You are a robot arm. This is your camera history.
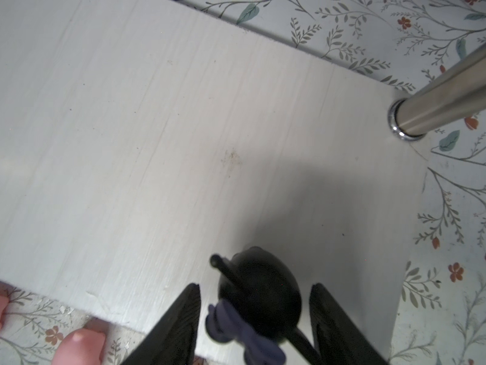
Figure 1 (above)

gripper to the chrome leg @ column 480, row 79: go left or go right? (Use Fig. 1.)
Right.
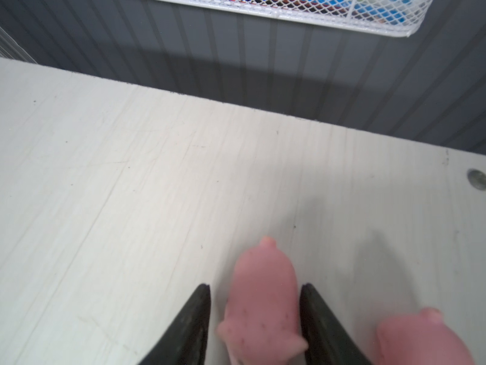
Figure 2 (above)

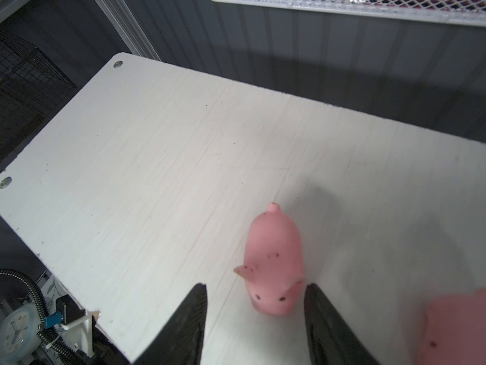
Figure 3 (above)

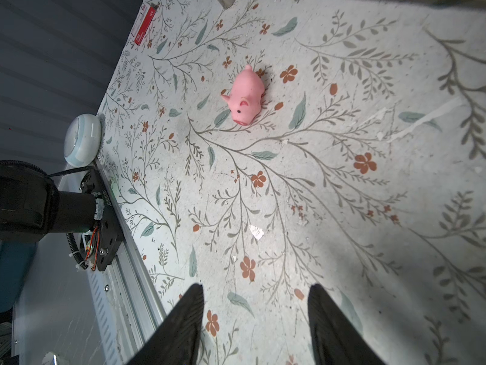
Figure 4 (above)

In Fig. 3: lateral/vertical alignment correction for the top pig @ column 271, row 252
Right by 0.9 centimeters / up by 1.3 centimeters.
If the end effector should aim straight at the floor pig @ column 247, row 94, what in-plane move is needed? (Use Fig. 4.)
Left by 0.6 centimeters / up by 6.7 centimeters.
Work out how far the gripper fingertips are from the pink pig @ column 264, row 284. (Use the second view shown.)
1.9 centimeters.
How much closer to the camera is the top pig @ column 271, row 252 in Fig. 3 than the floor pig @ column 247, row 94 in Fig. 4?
8.8 centimeters.
